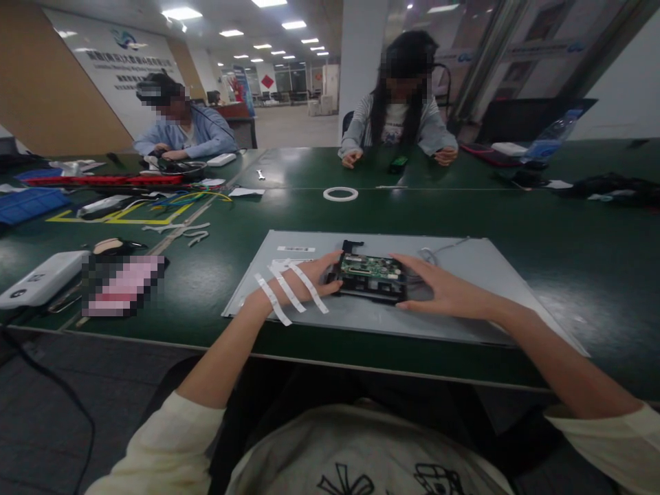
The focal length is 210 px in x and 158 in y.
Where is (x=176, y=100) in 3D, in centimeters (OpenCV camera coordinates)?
(-86.9, -111.5, 105.1)

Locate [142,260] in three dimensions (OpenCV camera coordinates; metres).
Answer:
(-0.376, 0.035, 0.384)

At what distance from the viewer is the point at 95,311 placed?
0.333m

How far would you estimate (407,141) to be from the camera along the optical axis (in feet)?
3.831

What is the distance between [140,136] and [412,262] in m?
1.808

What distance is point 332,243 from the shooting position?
17.97 inches

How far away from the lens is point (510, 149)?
1007mm

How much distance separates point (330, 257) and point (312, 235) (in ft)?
0.476

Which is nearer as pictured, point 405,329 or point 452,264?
point 405,329

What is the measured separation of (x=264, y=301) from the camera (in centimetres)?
27.2

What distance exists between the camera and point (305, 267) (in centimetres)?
31.9

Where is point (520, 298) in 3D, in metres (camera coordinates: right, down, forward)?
(0.277, 0.100, 0.360)

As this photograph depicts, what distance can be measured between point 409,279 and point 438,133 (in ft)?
3.651

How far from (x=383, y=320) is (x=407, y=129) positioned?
4.295 ft

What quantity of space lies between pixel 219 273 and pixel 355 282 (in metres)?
0.750

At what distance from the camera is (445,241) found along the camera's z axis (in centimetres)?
46.5

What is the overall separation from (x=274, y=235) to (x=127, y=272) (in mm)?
297

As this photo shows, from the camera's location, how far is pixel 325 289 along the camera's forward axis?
31.5 centimetres

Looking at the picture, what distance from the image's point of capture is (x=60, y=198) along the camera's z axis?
622 mm
